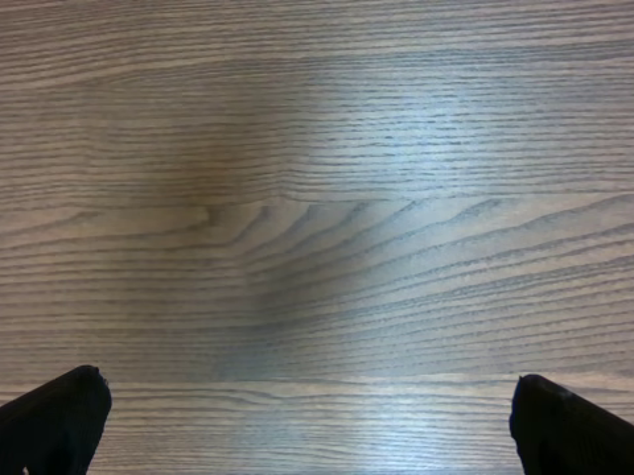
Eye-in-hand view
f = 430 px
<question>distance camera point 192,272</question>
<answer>28.4 cm.</answer>
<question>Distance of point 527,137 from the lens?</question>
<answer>26.6 cm.</answer>
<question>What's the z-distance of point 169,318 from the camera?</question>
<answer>29.0 cm.</answer>
